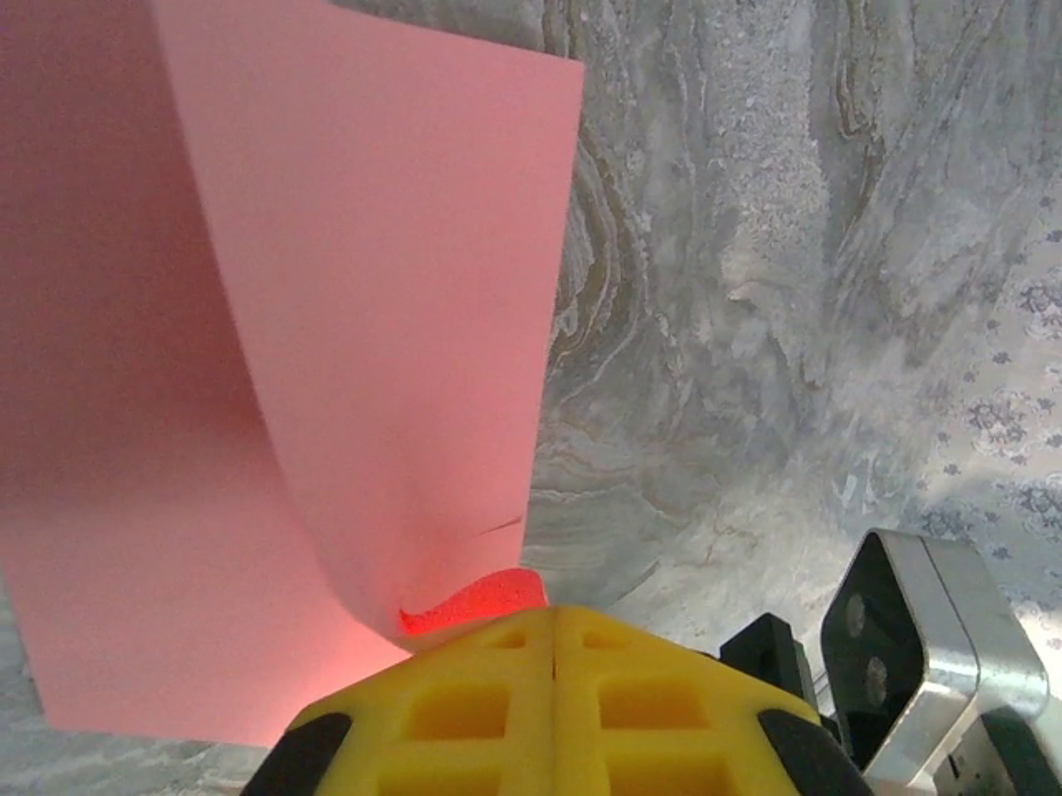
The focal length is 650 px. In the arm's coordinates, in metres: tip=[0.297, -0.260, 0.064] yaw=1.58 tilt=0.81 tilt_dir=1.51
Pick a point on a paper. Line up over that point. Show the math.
Paper: pixel (216, 529)
Spot straight below the gripper: (357, 497)
Offset right in the picture ≈ -0.025 m
Offset up in the picture ≈ 0.007 m (as if seen from straight overhead; perspective puts the point's pixel below the landing spot)
Picture right, in the arm's axes = (cos(yaw), sin(yaw)) = (cos(1.58), sin(1.58)) = (-0.009, 1.000)
Picture up, in the arm's axes = (-sin(yaw), cos(yaw)) = (-1.000, -0.009)
Move = offset right · picture right + offset up · picture up = -0.025 · (-0.009, 1.000) + 0.007 · (-1.000, -0.009) = (-0.007, -0.025) m
New position = tip + move = (0.297, -0.260) + (-0.007, -0.025) = (0.290, -0.285) m
Length of the move = √((-0.007)² + (-0.025)²) = 0.026 m
Lined up to begin with (within 0.02 m)? 0.026 ≥ 0.02, so no
